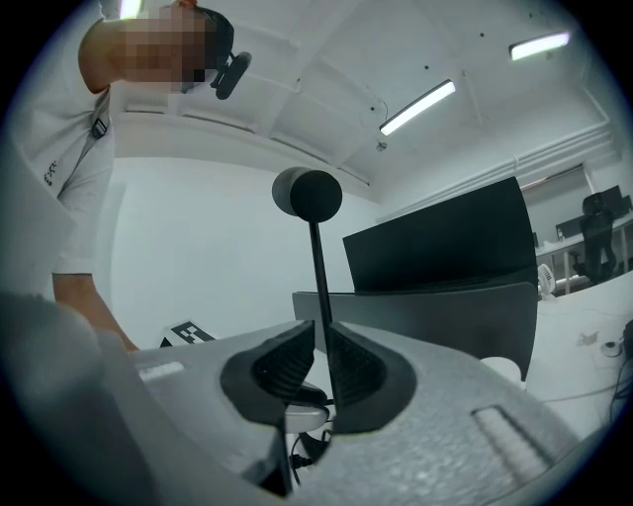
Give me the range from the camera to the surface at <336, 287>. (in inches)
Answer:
approx. 77.0 inches
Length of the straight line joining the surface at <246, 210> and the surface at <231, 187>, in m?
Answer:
approx. 0.339 meters
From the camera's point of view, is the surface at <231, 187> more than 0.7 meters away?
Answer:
yes
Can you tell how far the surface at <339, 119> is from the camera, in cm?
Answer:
approx. 200.8 centimeters
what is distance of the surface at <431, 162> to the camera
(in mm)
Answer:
approx. 2243 millimeters
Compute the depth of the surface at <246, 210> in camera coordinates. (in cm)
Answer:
approx. 151.9 centimeters
